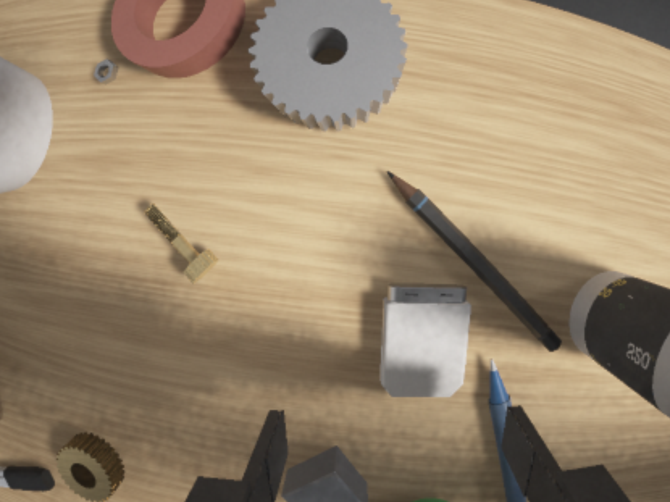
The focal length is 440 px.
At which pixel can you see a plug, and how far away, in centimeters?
(423, 339), 16.7 centimeters

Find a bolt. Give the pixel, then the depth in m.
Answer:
(178, 241), 0.168 m

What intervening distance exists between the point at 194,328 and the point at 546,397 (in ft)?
0.54

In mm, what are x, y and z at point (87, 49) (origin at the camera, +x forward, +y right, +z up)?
(169, -118, 95)

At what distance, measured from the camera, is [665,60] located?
15.5 centimetres

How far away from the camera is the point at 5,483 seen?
19.3 centimetres

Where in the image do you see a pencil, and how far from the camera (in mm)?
(477, 262), 166 mm

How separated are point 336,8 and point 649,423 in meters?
0.25

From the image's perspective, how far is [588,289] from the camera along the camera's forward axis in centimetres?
16.6

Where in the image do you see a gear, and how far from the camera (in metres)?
[318,31], 0.144 metres

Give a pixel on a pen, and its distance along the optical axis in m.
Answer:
(510, 486), 0.176 m

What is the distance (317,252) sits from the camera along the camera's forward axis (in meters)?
0.18

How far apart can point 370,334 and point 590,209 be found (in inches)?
4.36

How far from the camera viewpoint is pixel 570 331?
174 millimetres

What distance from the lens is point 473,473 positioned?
186mm

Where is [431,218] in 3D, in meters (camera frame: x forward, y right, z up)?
(0.165, 0.037, 0.013)

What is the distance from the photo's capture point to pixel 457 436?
7.23 inches

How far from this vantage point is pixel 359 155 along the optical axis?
17.0 centimetres

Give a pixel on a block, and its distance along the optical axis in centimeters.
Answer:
[325,489], 16.6 centimeters
